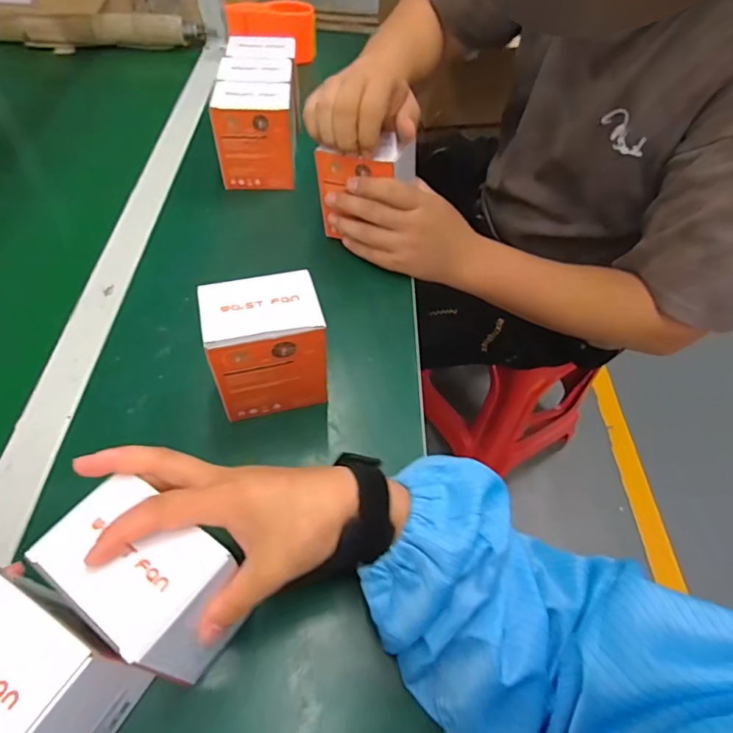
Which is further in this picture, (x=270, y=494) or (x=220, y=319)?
(x=220, y=319)

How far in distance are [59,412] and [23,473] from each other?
0.057 metres

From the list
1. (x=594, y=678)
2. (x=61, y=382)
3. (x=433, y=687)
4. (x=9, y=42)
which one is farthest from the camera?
(x=9, y=42)

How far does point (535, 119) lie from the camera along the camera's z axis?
631mm

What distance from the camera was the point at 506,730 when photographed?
0.268 meters

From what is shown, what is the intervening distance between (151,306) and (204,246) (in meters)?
0.104

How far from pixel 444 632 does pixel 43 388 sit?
0.380 metres

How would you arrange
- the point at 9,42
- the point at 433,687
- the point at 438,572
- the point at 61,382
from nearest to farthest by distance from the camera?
the point at 438,572, the point at 433,687, the point at 61,382, the point at 9,42

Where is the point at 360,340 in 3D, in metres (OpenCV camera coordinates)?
(-0.006, -0.026, 0.485)

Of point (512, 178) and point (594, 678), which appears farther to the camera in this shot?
point (512, 178)

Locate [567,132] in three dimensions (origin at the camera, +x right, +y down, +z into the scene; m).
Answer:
(0.245, -0.287, 0.592)

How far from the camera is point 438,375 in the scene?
1290 mm

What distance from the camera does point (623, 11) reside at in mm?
524

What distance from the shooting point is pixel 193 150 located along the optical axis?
25.08 inches

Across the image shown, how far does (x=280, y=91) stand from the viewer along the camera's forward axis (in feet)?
1.836

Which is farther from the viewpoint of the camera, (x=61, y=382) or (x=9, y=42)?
(x=9, y=42)

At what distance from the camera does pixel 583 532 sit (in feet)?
4.471

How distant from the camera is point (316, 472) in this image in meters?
0.282

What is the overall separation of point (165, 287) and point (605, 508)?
4.139ft

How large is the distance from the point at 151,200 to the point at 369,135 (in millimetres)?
292

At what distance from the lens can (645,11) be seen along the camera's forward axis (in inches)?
19.86

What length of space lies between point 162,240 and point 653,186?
0.539m

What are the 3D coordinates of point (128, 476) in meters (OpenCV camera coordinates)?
(-0.136, 0.063, 0.276)
